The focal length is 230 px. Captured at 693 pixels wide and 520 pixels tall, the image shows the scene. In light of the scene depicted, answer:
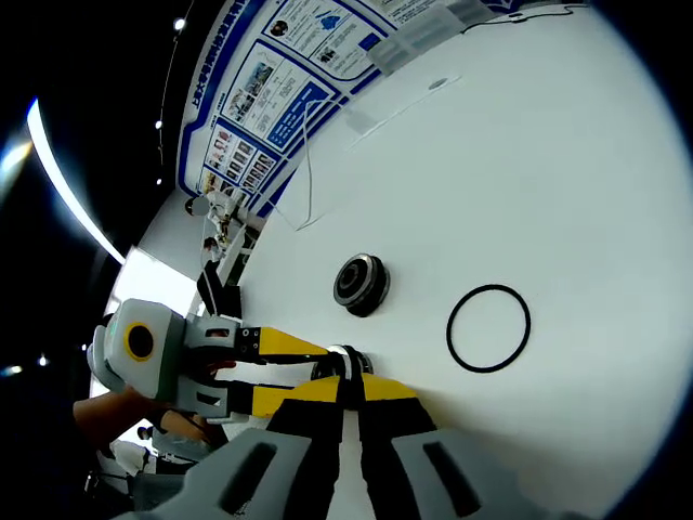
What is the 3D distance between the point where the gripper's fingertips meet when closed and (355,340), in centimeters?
3.4

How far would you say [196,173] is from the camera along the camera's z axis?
9.907ft

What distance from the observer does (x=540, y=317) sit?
73mm

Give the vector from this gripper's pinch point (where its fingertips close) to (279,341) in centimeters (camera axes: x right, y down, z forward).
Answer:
(-5.0, -1.4, 1.2)

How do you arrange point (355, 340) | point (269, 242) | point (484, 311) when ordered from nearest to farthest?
point (484, 311) → point (355, 340) → point (269, 242)

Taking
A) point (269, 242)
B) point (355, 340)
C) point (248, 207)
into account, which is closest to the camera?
point (355, 340)

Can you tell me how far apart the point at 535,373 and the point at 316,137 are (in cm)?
269.5

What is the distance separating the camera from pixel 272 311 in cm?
31.6

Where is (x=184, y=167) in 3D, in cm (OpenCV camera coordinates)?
(-285.0, -172.7, 288.9)

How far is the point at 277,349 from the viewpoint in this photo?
134 millimetres

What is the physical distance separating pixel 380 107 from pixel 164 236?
180.28 inches

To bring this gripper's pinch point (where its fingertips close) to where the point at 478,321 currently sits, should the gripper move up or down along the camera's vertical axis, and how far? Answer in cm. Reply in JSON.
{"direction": "up", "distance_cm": 3.6}

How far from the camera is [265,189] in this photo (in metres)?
3.184

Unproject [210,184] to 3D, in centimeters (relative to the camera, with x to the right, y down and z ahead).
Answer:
(-241.1, -143.3, 322.6)

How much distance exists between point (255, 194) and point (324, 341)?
369.9 cm

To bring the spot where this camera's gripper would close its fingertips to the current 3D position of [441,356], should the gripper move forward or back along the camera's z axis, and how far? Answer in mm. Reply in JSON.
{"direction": "back", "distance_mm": 21}

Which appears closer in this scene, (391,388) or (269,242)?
(391,388)

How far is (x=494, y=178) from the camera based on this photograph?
0.414 ft

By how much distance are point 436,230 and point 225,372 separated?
18.16 inches

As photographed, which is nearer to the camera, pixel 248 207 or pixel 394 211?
pixel 394 211

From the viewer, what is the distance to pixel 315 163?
65.2 cm

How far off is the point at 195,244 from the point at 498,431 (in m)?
4.737

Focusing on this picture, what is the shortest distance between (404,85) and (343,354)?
0.614 m

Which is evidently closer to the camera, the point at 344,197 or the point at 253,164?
the point at 344,197

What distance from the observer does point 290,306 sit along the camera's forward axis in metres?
0.273

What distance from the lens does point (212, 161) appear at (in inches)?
108.01

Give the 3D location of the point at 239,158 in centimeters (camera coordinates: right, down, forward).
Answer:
(-154.0, -151.7, 265.7)
